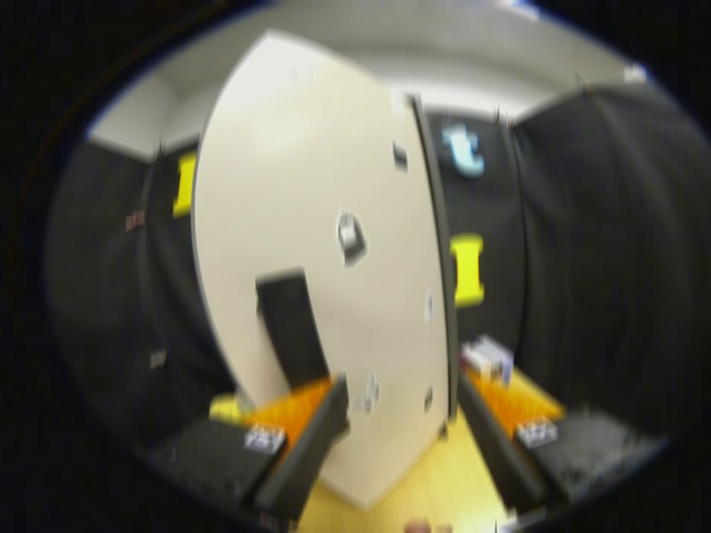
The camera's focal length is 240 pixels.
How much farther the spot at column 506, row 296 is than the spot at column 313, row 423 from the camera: 757 mm.
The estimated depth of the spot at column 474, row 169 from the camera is 818 mm.
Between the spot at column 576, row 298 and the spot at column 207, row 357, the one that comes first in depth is the spot at column 576, row 298.
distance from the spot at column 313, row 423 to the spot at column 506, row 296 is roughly 991 mm
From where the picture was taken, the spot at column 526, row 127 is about 696 mm away.
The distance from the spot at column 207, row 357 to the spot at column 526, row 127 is 1727 mm.
